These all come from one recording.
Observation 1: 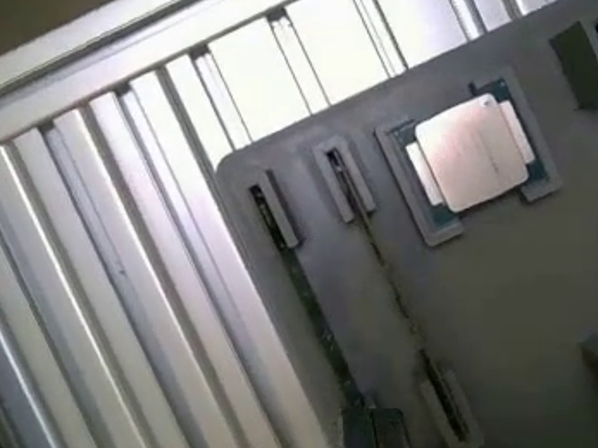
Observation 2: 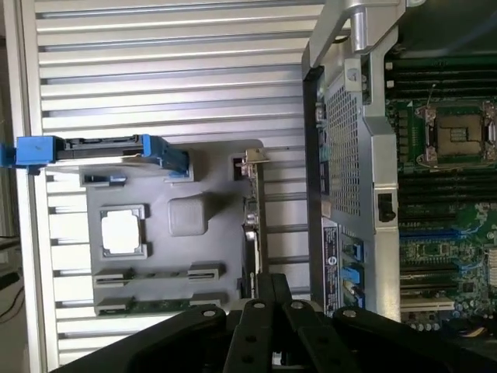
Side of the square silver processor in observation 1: right.
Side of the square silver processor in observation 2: left.
